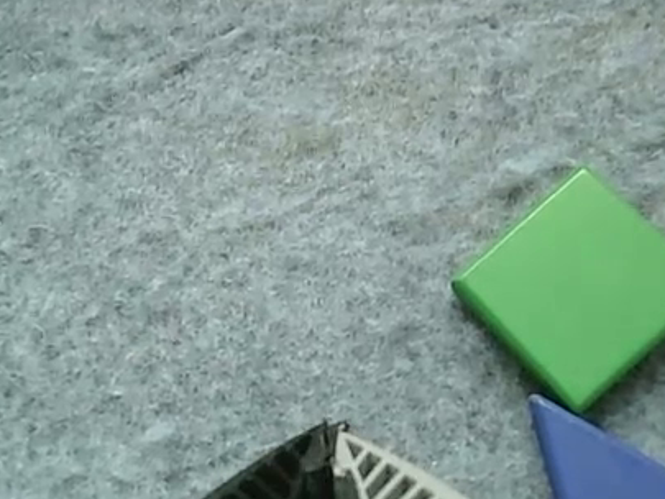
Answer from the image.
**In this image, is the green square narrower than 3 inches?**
Yes.

